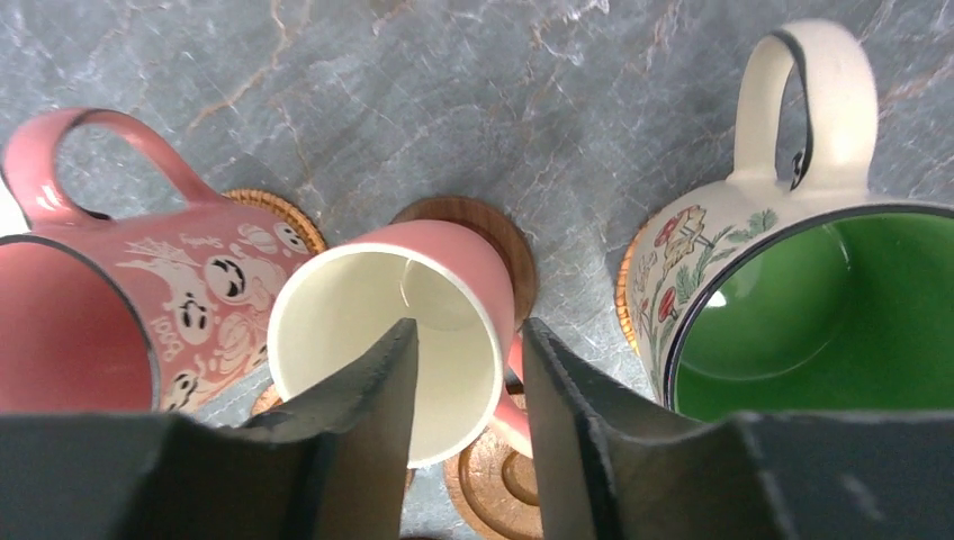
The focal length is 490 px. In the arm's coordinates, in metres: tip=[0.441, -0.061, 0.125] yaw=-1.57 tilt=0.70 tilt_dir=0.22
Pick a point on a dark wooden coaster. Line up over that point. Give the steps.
Dark wooden coaster: at (461, 210)
Spot straight below the gripper: (491, 295)
Offset right in the image: about -0.025 m
Offset up in the image: about 0.027 m
Image right, in the arm's axes = (cos(yaw), sin(yaw)) = (cos(-1.57), sin(-1.57)) = (0.001, -1.000)
Image up, in the arm's axes = (-sin(yaw), cos(yaw)) = (1.000, 0.001)
Move = offset right * image right + offset up * image up = -0.025 * (0.001, -1.000) + 0.027 * (1.000, 0.001) = (0.027, 0.025) m
Goal = tip + move = (0.441, -0.061) + (0.027, 0.025) = (0.468, -0.036) m
Length of the move = sqrt(0.027^2 + 0.025^2) = 0.037 m
Lined up to begin with (within 0.02 m)? 0.037 >= 0.02, so no
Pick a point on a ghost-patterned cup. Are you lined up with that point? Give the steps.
Ghost-patterned cup: at (137, 300)
Spot straight below the gripper: (491, 295)
Offset right in the image: about -0.110 m
Offset up in the image: about 0.006 m
Image right, in the arm's axes = (cos(yaw), sin(yaw)) = (cos(-1.57), sin(-1.57)) = (0.001, -1.000)
Image up, in the arm's axes = (-sin(yaw), cos(yaw)) = (1.000, 0.001)
Move = offset right * image right + offset up * image up = -0.110 * (0.001, -1.000) + 0.006 * (1.000, 0.001) = (0.006, 0.110) m
Goal = tip + move = (0.441, -0.061) + (0.006, 0.110) = (0.447, 0.049) m
Length of the move = sqrt(0.006^2 + 0.110^2) = 0.110 m
Lined up (within 0.02 m)? 0.110 >= 0.02, so no
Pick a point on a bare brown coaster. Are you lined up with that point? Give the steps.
Bare brown coaster: at (253, 197)
Spot straight below the gripper: (491, 295)
Offset right in the image: about -0.144 m
Offset up in the image: about 0.034 m
Image right, in the arm's axes = (cos(yaw), sin(yaw)) = (cos(-1.57), sin(-1.57)) = (0.001, -1.000)
Image up, in the arm's axes = (-sin(yaw), cos(yaw)) = (1.000, 0.001)
Move = offset right * image right + offset up * image up = -0.144 * (0.001, -1.000) + 0.034 * (1.000, 0.001) = (0.034, 0.144) m
Goal = tip + move = (0.441, -0.061) + (0.034, 0.144) = (0.475, 0.083) m
Length of the move = sqrt(0.034^2 + 0.144^2) = 0.148 m
Lined up (within 0.02 m)? 0.148 >= 0.02, so no
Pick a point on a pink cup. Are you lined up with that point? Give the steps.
Pink cup: at (432, 287)
Spot straight below the gripper: (491, 295)
Offset right in the image: about -0.042 m
Offset up in the image: about -0.014 m
Image right, in the arm's axes = (cos(yaw), sin(yaw)) = (cos(-1.57), sin(-1.57)) = (0.001, -1.000)
Image up, in the arm's axes = (-sin(yaw), cos(yaw)) = (1.000, 0.001)
Move = offset right * image right + offset up * image up = -0.042 * (0.001, -1.000) + (-0.014) * (1.000, 0.001) = (-0.014, 0.042) m
Goal = tip + move = (0.441, -0.061) + (-0.014, 0.042) = (0.427, -0.019) m
Length of the move = sqrt((-0.014)^2 + 0.042^2) = 0.044 m
Lined up (within 0.02 m)? 0.044 >= 0.02, so no
